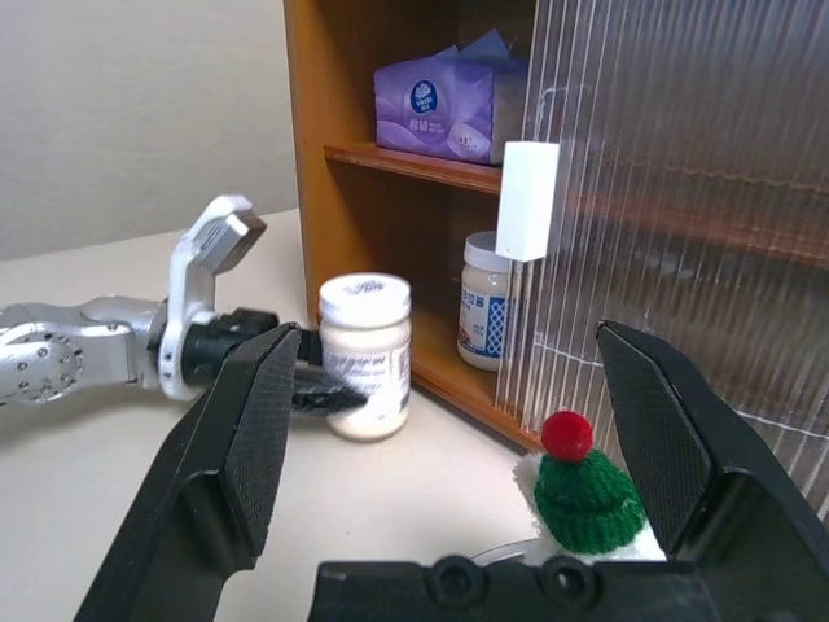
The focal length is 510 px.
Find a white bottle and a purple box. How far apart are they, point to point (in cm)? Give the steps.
White bottle: pixel (364, 307), depth ≈ 29.0 cm
Purple box: pixel (454, 109), depth ≈ 31.7 cm
Difference across the image ≈ 13.5 cm
Depth difference = 31.7 − 29.0 = 2.7 cm
Straight-line distance = √(difference across the image² + depth difference²) = √(13.5² + 2.7²) = 13.8 cm
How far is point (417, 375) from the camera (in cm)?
36.8
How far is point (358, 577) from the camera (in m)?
0.061
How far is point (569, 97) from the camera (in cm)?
22.8
